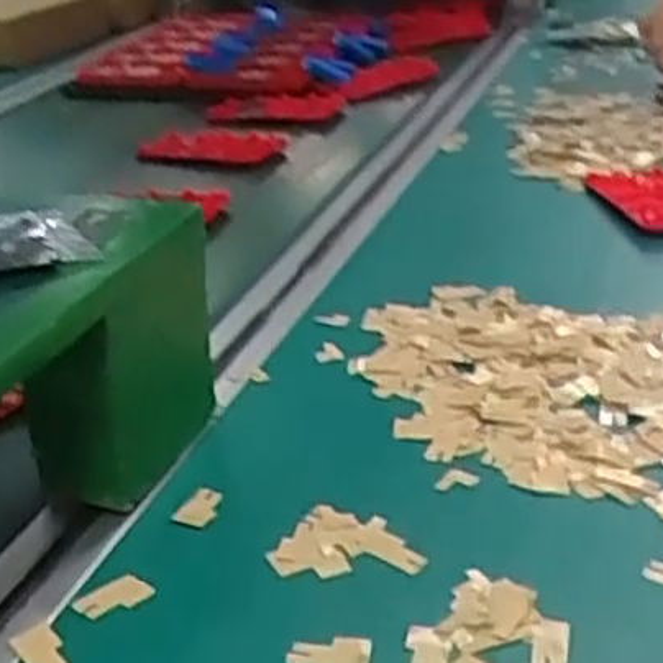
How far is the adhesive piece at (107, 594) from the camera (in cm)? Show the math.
Edge pixels: (78, 613), (148, 582)
Physical size: about 2.9 cm
Size in pixels = sqrt((148 - 78)^2 + (613 - 582)^2) = 77 px
Focal length: about 1170 px
Distance from the camera = focal length * physical size / size in pixels = 1170 * 2.9 / 77 = 44.1 cm
